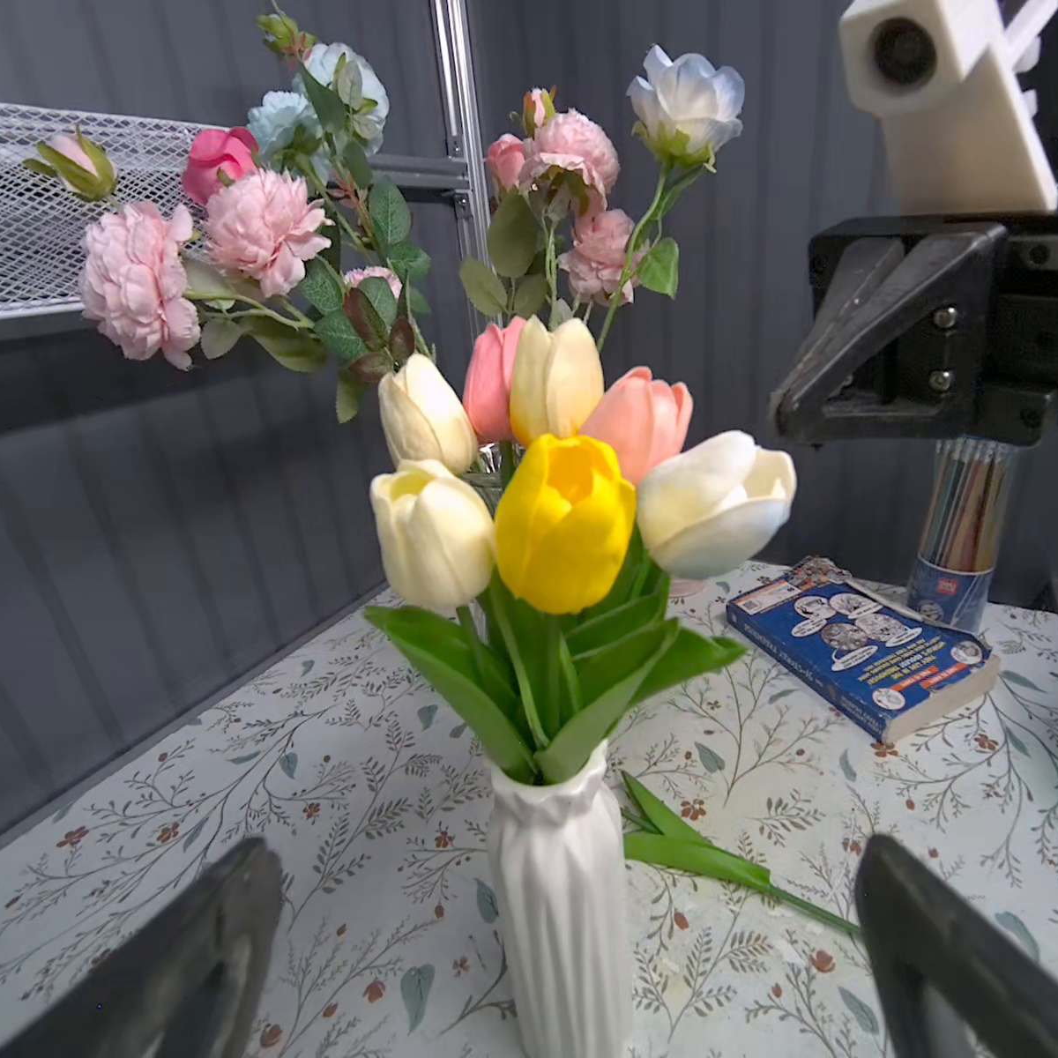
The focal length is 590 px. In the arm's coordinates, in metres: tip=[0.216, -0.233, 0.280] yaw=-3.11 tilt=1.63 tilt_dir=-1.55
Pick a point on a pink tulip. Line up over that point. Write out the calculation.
Pink tulip: at (494, 346)
Going straight down, the gripper lands: below the picture
Gap right in the picture ≈ -0.019 m
Gap up in the picture ≈ 0.170 m
Picture right, in the arm's axes = (cos(yaw), sin(yaw)) = (cos(-3.11), sin(-3.11)) = (-1.000, -0.032)
Picture up, in the arm's axes = (-sin(yaw), cos(yaw)) = (0.032, -1.000)
Move = gap right × picture right + gap up × picture up = -0.019 × (-1.000, -0.032) + 0.170 × (0.032, -1.000) = (0.024, -0.169) m
New position = tip + move = (0.216, -0.233) + (0.024, -0.169) = (0.240, -0.402) m
Length of the move = √(0.024² + (-0.169)²) = 0.171 m
Lined up before the move (within 0.02 m)? 0.171 ≥ 0.02, so no
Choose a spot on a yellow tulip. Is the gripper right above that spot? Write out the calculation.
Yellow tulip: at (570, 501)
Going straight down, the gripper lands: below the picture
Gap right in the picture ≈ 0.007 m
Gap up in the picture ≈ 0.058 m
Picture right, in the arm's axes = (cos(yaw), sin(yaw)) = (cos(-3.11), sin(-3.11)) = (-1.000, -0.032)
Picture up, in the arm's axes = (-sin(yaw), cos(yaw)) = (0.032, -1.000)
Move = gap right × picture right + gap up × picture up = 0.007 × (-1.000, -0.032) + 0.058 × (0.032, -1.000) = (-0.005, -0.058) m
New position = tip + move = (0.216, -0.233) + (-0.005, -0.058) = (0.211, -0.291) m
Length of the move = √((-0.005)² + (-0.058)²) = 0.058 m
Lined up (within 0.02 m)? 0.058 ≥ 0.02, so no
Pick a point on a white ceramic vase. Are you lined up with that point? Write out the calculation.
White ceramic vase: at (558, 861)
Going straight down, the gripper lands: below the picture
Gap right in the picture ≈ -0.014 m
Gap up in the picture ≈ 0.099 m
Picture right, in the arm's axes = (cos(yaw), sin(yaw)) = (cos(-3.11), sin(-3.11)) = (-1.000, -0.032)
Picture up, in the arm's axes = (-sin(yaw), cos(yaw)) = (0.032, -1.000)
Move = gap right × picture right + gap up × picture up = -0.014 × (-1.000, -0.032) + 0.099 × (0.032, -1.000) = (0.017, -0.099) m
New position = tip + move = (0.216, -0.233) + (0.017, -0.099) = (0.233, -0.332) m
Length of the move = √(0.017² + (-0.099)²) = 0.100 m
Lined up (within 0.02 m)? 0.100 ≥ 0.02, so no
